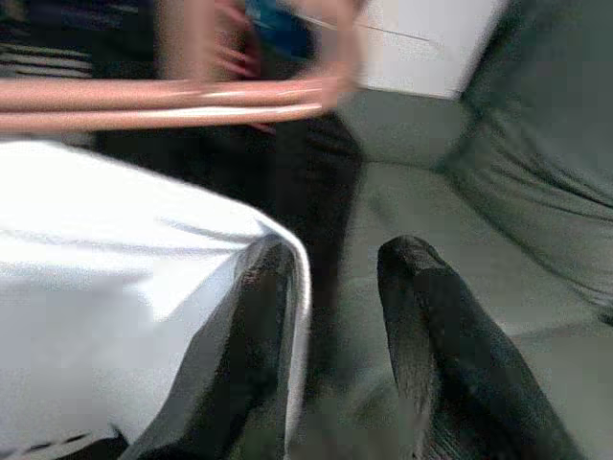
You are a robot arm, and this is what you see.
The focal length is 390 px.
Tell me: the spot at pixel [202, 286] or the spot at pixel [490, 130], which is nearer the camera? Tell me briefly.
The spot at pixel [202, 286].
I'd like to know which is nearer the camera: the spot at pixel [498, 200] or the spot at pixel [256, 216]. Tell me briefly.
The spot at pixel [256, 216].
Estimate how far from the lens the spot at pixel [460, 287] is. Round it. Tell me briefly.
Its depth is about 7 cm.
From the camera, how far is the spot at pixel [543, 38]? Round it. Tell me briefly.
88 cm, roughly.
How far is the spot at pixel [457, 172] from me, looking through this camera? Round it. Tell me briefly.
I'd say 96 cm.
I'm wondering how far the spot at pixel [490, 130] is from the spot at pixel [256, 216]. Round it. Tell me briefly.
Around 97 cm.
